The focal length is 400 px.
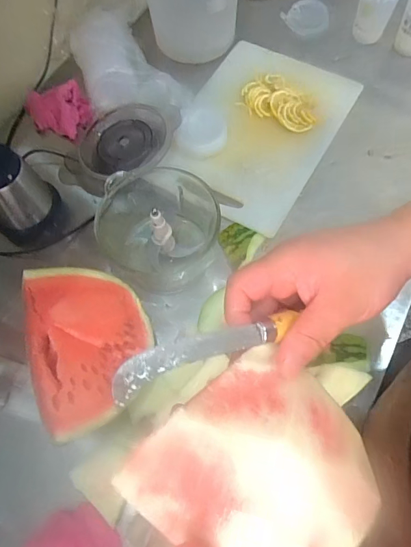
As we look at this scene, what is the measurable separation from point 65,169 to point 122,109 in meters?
0.16

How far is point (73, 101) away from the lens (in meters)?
0.79

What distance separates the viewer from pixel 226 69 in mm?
797

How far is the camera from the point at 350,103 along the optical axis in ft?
2.51

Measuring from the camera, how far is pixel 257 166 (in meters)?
0.69

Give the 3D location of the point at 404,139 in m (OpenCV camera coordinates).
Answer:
(0.371, -0.250, 0.739)

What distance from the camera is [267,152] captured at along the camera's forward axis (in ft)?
2.29

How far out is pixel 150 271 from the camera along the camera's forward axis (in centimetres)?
63.8

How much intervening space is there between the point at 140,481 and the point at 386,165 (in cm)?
68.1

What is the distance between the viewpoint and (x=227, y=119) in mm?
737

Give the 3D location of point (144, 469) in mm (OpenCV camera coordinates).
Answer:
(-39, 125, 253)

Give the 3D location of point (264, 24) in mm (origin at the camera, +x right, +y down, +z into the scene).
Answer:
(128, -543, 865)

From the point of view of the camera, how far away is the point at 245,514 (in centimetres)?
23.9

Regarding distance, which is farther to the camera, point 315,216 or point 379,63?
point 379,63

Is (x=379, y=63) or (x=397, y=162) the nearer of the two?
(x=397, y=162)

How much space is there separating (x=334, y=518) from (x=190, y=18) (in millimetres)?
833

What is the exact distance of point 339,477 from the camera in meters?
0.25

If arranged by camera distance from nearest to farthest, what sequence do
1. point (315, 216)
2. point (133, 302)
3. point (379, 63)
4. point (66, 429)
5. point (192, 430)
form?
point (192, 430)
point (66, 429)
point (133, 302)
point (315, 216)
point (379, 63)

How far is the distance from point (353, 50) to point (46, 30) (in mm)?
626

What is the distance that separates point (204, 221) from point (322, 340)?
0.43 m

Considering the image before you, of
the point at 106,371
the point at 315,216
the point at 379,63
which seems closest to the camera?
the point at 106,371

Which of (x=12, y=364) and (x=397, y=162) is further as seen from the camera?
(x=397, y=162)

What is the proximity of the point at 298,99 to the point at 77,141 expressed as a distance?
0.44m
